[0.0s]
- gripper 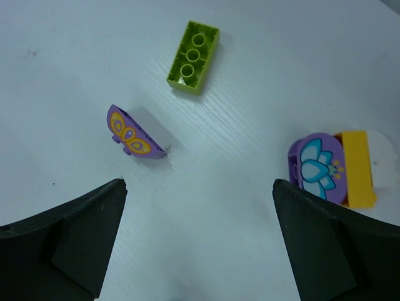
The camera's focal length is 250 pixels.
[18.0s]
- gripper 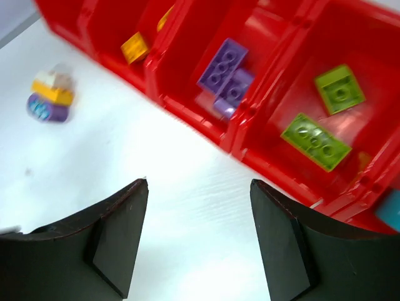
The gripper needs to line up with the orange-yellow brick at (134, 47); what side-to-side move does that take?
90 mm to the left
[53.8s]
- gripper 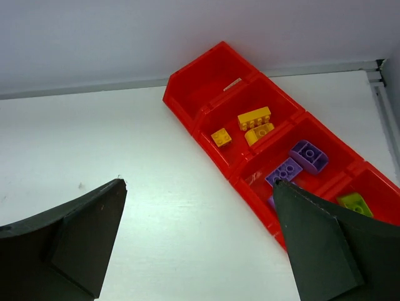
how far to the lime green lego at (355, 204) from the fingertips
361 mm
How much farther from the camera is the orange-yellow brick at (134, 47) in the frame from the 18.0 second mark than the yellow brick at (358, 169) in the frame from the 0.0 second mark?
145 mm
